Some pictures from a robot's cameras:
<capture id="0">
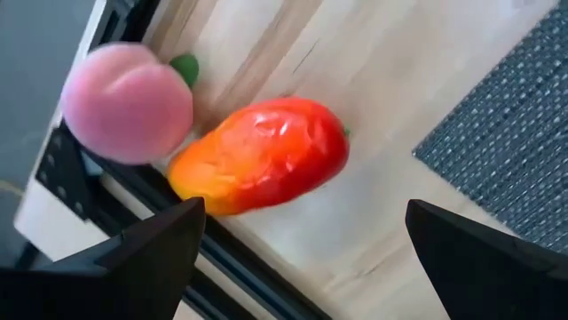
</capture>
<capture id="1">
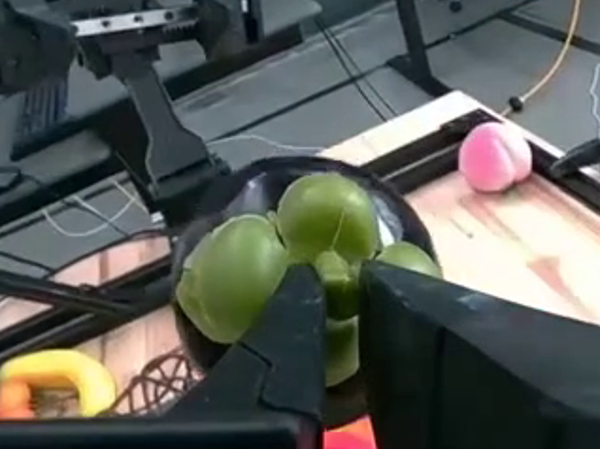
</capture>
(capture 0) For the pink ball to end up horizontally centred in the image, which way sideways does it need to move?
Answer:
right
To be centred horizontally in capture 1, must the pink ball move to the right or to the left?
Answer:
left
